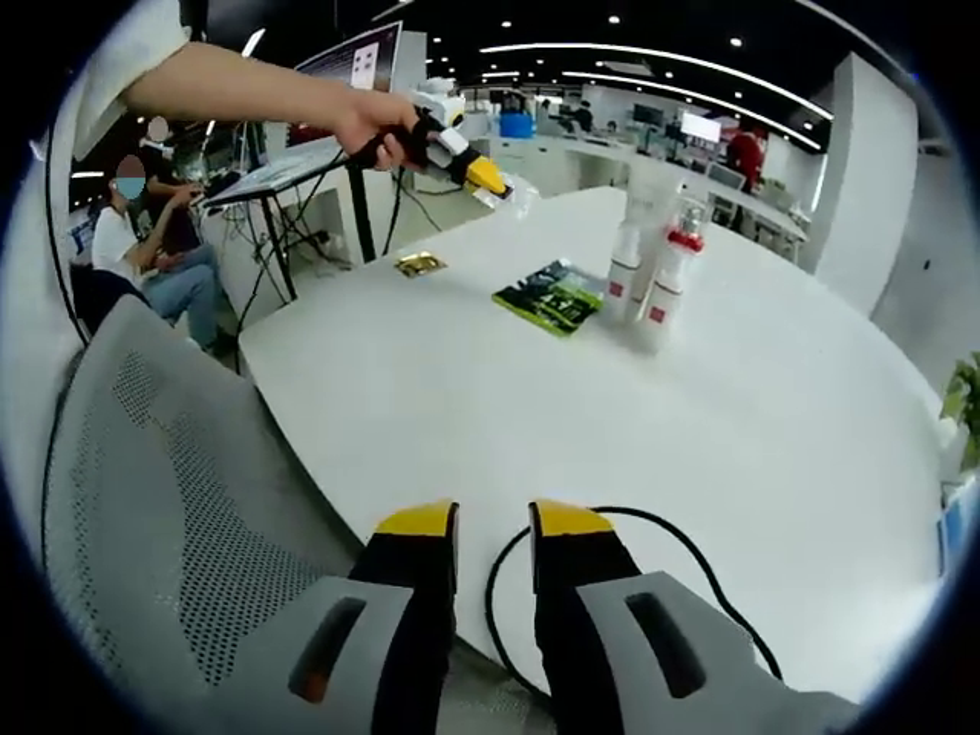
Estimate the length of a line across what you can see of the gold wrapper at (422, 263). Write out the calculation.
Actual size ≈ 5.9 cm
Edges: (399, 269), (438, 259)
Size in pixels = √((438 - 399)² + (269 - 259)²) = 40 px
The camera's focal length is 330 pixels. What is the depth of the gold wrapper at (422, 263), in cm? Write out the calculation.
Distance from the camera = focal length · actual size / size in pixels = 330 · 5.9 / 40 = 48.7 cm
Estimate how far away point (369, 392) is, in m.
0.274
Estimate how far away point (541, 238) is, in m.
0.537
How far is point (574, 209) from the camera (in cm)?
69.7
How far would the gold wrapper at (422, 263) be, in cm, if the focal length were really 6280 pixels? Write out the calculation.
Distance from the camera = focal length · actual size / size in pixels = 6280 · 5.9 / 40 = 926.3 cm
